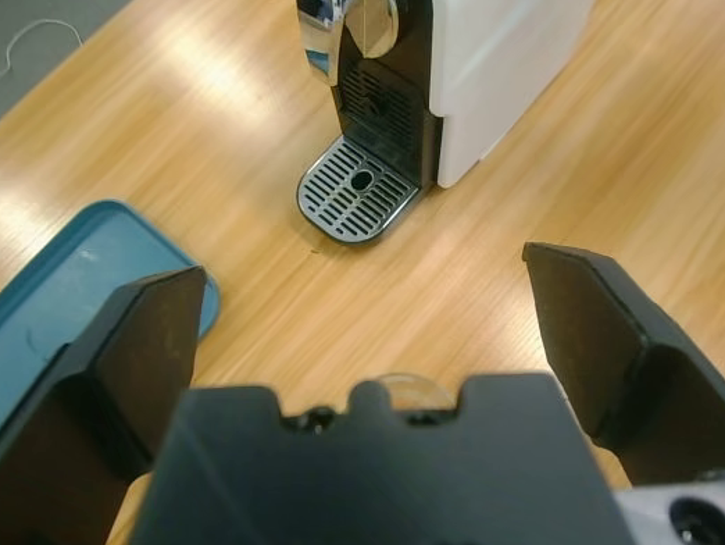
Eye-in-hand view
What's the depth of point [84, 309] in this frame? 353 millimetres
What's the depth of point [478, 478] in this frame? 45 millimetres
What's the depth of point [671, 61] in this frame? 367 millimetres
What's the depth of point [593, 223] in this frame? 328 millimetres
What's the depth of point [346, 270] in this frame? 340 millimetres
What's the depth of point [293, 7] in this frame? 440 millimetres
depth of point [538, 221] 334 millimetres
